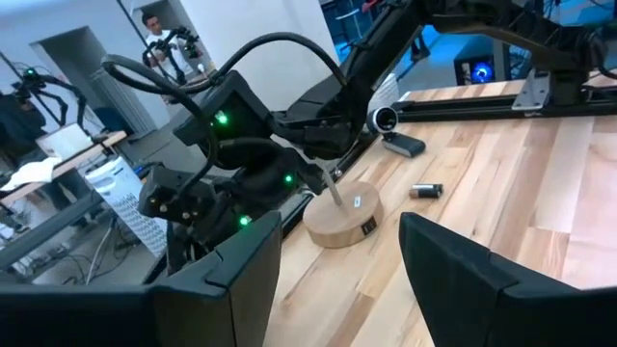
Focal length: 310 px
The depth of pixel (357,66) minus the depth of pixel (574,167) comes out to -129mm.
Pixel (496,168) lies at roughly 523mm from the camera.
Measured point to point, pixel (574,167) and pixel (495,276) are 534mm apart.
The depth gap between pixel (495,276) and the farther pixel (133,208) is 1352mm.
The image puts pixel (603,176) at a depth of 427mm.
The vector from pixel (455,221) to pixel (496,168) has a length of 140mm.
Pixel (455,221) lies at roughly 461mm from the camera.
